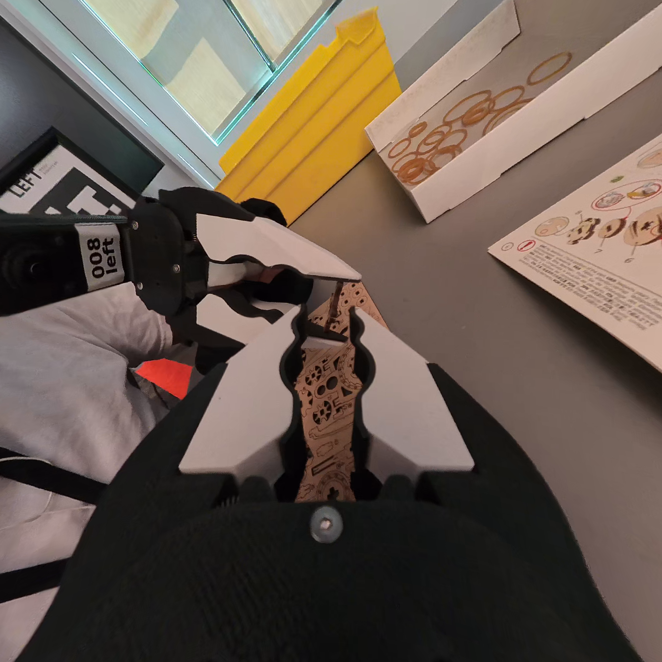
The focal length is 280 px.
Measured in 3D, the distance from the surface at (179, 0) to the surface at (85, 489) is 113 inches.
The distance from the surface at (104, 225) to the surface at (19, 196) is 27 inches.
The photo places the surface at (504, 449) at a depth of 3 inches.
As for the surface at (85, 489) and the surface at (179, 0), the farther away is the surface at (179, 0).
